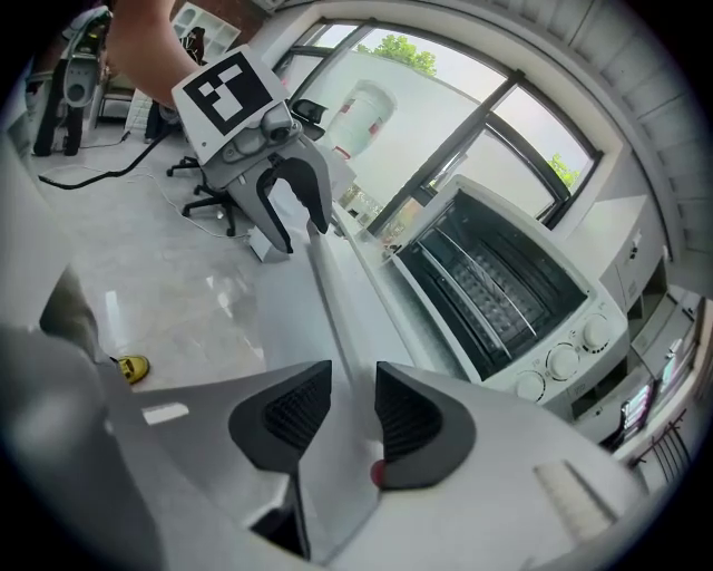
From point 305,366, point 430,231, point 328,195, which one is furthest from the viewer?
point 430,231

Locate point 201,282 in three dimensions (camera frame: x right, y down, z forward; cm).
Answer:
(-78.0, 1.3, 69.8)

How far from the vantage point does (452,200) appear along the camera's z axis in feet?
1.033

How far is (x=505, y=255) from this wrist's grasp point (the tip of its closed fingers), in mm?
472

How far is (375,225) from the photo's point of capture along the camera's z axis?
124.1 cm

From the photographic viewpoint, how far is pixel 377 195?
1.256 metres

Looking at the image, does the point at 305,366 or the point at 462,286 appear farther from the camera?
the point at 462,286

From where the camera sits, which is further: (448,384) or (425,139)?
(425,139)

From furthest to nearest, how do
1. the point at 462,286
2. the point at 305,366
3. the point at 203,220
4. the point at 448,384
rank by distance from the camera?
the point at 203,220, the point at 462,286, the point at 305,366, the point at 448,384

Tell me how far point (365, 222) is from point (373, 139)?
0.652m

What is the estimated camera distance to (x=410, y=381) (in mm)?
69

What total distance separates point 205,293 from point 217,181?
33.02 inches

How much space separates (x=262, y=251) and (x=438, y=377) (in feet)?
3.916

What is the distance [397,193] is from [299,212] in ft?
2.311

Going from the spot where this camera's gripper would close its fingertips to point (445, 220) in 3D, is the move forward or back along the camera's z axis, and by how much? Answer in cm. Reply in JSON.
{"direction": "forward", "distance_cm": 24.4}

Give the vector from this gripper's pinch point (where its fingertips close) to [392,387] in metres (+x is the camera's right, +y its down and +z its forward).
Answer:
(0.027, 0.001, -0.030)

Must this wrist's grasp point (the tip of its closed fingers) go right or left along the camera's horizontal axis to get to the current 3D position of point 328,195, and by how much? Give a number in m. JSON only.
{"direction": "left", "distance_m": 0.022}

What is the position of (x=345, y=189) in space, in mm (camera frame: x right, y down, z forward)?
(-44, -573, 987)

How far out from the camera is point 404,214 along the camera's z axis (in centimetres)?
119.6

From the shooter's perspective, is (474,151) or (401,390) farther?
(474,151)

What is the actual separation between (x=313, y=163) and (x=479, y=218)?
363mm

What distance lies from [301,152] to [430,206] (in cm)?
29.9

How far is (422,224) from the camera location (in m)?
0.353

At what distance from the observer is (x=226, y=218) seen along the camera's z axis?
109.4 centimetres

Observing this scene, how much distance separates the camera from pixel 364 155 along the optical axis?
3.970ft

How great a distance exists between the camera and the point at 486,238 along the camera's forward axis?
364 mm

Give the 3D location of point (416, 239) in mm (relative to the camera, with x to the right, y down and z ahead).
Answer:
(146, -95, 372)
